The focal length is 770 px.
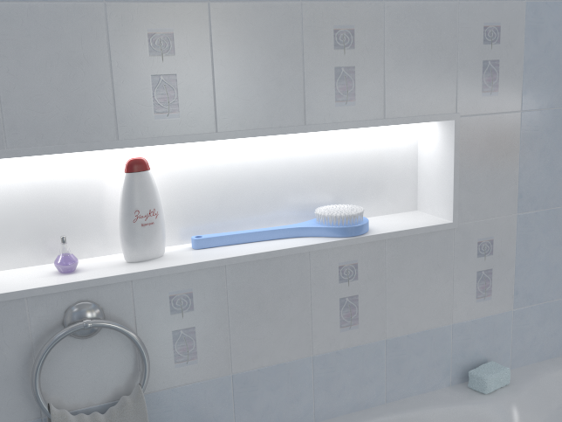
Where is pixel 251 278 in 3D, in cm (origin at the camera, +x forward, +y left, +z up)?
(214, 8, -19)

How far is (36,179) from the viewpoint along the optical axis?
2.05 metres

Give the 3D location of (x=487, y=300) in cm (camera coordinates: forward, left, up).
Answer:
(251, -68, -30)

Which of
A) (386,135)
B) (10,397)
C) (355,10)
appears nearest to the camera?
(10,397)

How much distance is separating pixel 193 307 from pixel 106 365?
0.27m

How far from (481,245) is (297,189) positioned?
2.06ft

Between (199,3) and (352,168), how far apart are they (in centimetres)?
74

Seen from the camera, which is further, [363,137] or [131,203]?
[363,137]

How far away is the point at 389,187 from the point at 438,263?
0.30 meters

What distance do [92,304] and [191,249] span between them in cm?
34

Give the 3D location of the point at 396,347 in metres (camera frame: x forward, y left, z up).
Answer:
(2.39, -0.36, -0.43)

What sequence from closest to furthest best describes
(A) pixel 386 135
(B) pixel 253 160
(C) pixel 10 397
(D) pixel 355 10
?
(C) pixel 10 397 → (D) pixel 355 10 → (B) pixel 253 160 → (A) pixel 386 135

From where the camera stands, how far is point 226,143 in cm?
224

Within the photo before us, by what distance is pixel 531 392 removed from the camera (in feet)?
8.13

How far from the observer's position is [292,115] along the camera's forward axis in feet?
6.89

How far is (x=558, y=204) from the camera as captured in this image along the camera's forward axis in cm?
256

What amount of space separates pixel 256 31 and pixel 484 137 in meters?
0.82

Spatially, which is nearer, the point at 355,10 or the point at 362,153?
the point at 355,10

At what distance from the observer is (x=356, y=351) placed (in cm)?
233

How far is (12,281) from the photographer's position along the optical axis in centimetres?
196

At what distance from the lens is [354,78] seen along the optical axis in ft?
7.07

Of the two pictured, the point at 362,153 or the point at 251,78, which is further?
the point at 362,153

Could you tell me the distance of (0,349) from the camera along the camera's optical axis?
1.90 metres
